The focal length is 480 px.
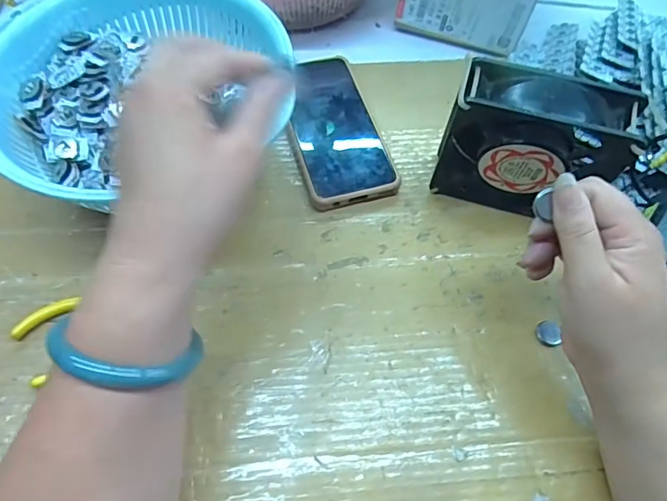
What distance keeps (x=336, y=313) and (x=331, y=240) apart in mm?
64

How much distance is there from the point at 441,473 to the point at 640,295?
162 mm

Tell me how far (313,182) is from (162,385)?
0.700ft

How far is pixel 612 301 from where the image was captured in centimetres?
25.1

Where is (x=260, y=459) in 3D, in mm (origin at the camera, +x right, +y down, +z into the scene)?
(-48, 136, 313)

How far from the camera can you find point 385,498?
0.303 m

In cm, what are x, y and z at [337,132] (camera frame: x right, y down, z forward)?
(0.4, -10.5, 42.9)

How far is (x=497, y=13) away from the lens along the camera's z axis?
1.532 ft

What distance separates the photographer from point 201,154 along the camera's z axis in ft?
0.726

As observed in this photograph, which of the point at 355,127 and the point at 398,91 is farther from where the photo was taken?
the point at 398,91

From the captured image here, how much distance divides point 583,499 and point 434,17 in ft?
1.455

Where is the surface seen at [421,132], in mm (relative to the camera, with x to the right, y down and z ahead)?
(83, -111, 450)

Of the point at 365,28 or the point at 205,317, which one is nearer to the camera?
the point at 205,317

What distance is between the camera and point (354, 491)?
0.997ft

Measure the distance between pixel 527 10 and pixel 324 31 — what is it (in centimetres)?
20.2

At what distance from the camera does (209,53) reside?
0.242 meters

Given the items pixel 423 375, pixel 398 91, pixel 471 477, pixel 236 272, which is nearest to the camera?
pixel 471 477

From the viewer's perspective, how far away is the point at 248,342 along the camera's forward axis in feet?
1.148

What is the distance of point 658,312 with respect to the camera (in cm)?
25.2

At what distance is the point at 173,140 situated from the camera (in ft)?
0.715

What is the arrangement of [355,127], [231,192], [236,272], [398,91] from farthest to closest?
[398,91], [355,127], [236,272], [231,192]

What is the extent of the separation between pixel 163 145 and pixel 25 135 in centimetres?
21.3

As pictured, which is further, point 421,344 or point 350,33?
point 350,33
